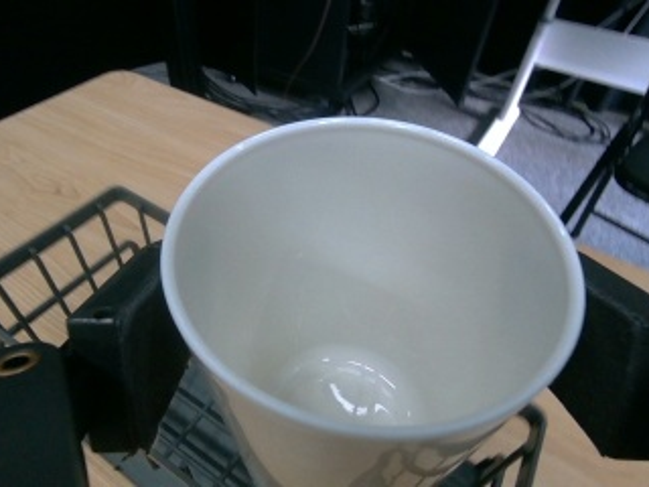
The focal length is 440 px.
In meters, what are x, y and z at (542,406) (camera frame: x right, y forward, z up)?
(0.135, 0.276, -0.102)

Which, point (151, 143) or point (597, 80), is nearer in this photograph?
point (151, 143)

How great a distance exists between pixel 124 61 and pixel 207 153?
0.942m

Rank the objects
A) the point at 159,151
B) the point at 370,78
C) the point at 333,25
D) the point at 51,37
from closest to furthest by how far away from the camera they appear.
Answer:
the point at 159,151 < the point at 51,37 < the point at 333,25 < the point at 370,78

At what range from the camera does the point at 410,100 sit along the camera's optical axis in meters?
1.714

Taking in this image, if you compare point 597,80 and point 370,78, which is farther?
point 370,78

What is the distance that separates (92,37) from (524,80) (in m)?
1.334

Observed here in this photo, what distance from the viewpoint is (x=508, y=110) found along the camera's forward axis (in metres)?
1.587

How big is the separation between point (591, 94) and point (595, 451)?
1.899 m

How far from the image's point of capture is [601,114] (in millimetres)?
1768

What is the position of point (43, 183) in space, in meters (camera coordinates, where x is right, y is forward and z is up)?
(-0.247, 0.376, 0.053)

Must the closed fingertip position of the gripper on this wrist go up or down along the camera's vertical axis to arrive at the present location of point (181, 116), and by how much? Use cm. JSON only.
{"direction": "up", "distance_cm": 14.6}

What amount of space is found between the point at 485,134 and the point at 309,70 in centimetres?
65.3

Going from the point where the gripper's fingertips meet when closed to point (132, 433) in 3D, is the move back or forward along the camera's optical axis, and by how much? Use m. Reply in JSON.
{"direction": "back", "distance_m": 0.044}

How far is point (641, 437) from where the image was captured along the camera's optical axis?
0.235 ft

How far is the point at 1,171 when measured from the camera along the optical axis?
382 mm

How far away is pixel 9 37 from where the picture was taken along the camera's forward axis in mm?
846

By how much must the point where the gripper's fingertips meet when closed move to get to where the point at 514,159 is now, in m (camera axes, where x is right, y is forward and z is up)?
(0.631, 1.386, 0.291)

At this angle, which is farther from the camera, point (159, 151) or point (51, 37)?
point (51, 37)

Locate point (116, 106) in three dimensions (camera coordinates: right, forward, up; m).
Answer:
(-0.228, 0.473, 0.150)

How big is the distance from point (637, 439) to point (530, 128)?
1.787 m

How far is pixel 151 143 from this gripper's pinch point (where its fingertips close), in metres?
0.381

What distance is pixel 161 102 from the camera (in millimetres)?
488

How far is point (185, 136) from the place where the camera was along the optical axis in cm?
44.5

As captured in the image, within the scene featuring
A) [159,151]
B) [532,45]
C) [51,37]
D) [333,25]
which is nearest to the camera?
[159,151]

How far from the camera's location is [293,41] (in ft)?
4.718

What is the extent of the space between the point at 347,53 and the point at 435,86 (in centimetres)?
43.7
